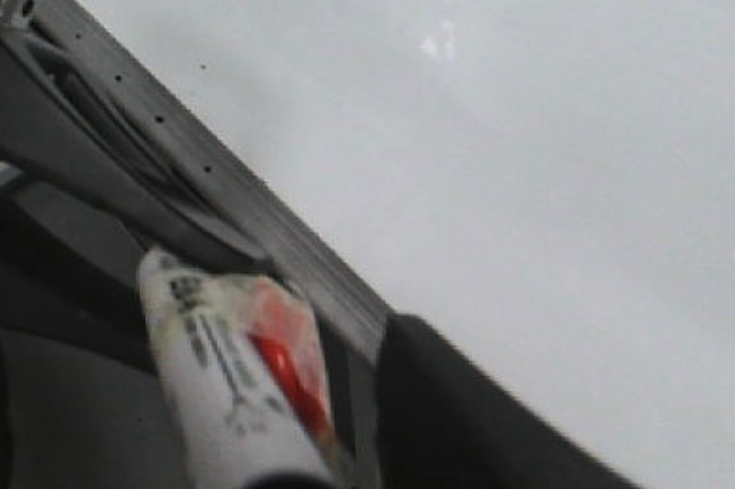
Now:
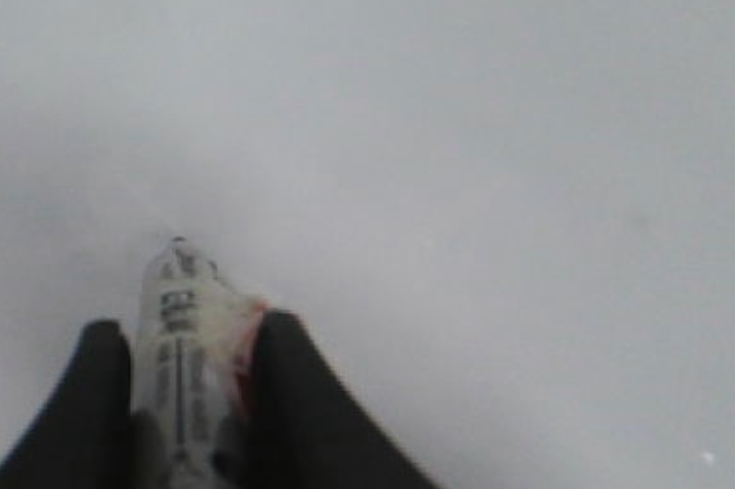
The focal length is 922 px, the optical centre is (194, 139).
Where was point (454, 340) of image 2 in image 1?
out of view
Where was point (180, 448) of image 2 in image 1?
moved
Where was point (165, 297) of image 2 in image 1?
moved
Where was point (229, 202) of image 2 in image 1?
out of view
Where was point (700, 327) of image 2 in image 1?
out of view
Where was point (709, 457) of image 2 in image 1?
out of view
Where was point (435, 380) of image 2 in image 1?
out of view
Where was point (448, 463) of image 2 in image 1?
out of view
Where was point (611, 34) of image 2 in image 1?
out of view
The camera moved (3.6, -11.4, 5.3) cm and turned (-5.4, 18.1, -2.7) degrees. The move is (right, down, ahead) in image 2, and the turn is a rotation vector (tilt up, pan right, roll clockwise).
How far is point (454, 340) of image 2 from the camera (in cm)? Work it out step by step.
Match in image 1: out of view, so can't triangulate
Depth by eye ≈ 18.7 cm
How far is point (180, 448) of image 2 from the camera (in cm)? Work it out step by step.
Match in image 1: it moved, so can't triangulate
Depth by eye ≈ 9.3 cm
